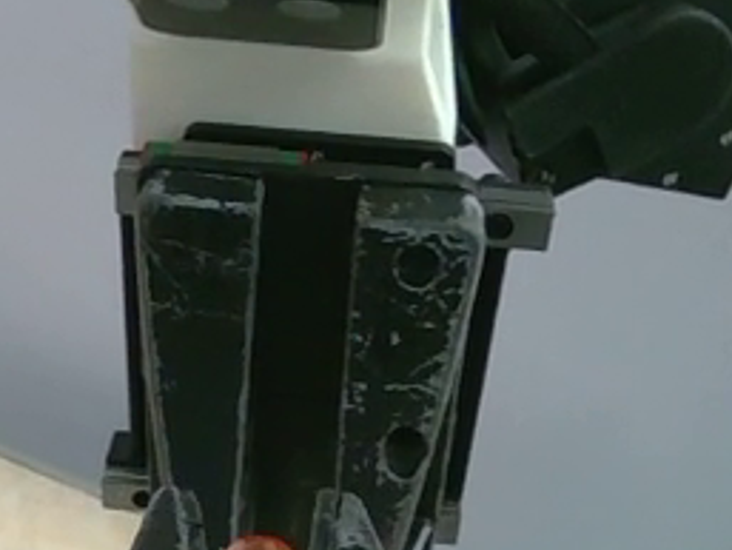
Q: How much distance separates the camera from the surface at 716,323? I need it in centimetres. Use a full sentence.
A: The surface at 716,323 appears at a camera distance of 76.5 centimetres.
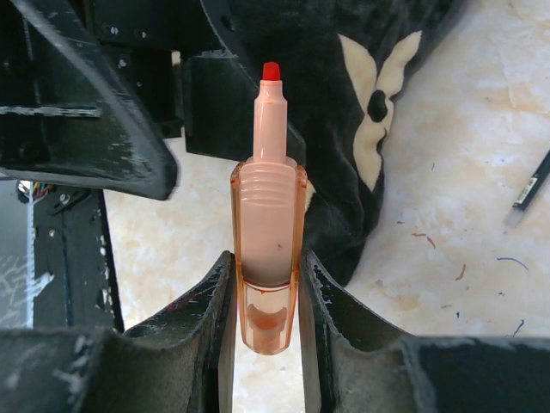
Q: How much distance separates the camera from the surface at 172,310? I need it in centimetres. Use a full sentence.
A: The surface at 172,310 appears at a camera distance of 8.9 centimetres.
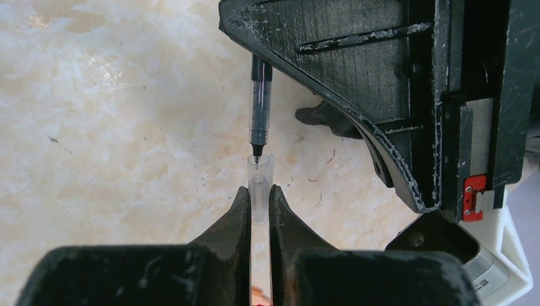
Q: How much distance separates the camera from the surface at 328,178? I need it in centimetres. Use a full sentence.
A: The surface at 328,178 appears at a camera distance of 37.1 centimetres.
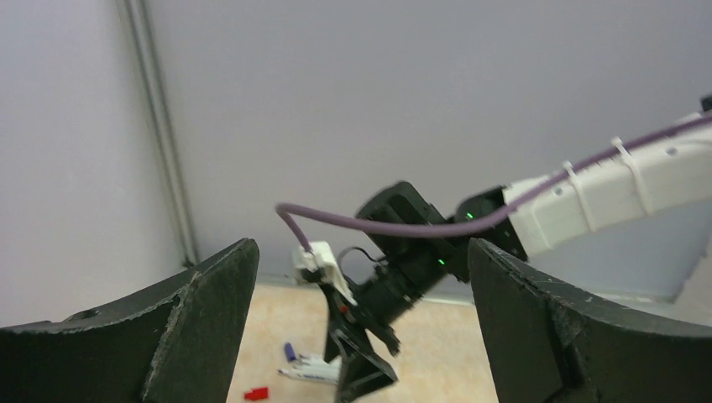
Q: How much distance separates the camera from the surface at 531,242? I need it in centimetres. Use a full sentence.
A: The surface at 531,242 appears at a camera distance of 33.2 centimetres.
